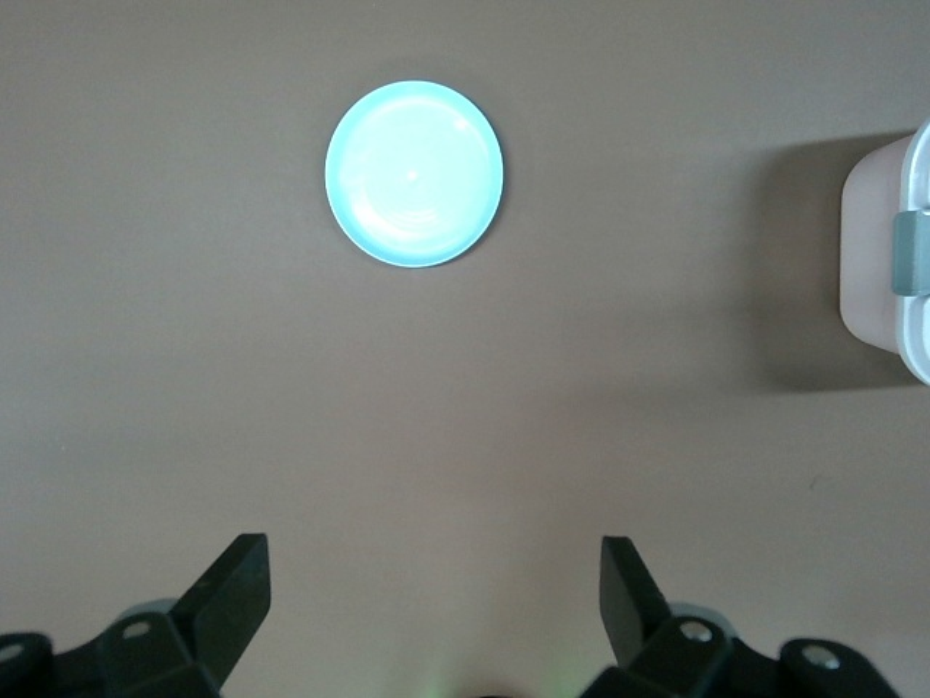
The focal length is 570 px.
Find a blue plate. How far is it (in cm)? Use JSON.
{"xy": [414, 163], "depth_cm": 59.0}
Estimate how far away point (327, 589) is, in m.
0.692
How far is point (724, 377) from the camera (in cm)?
61.0
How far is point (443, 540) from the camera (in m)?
0.668
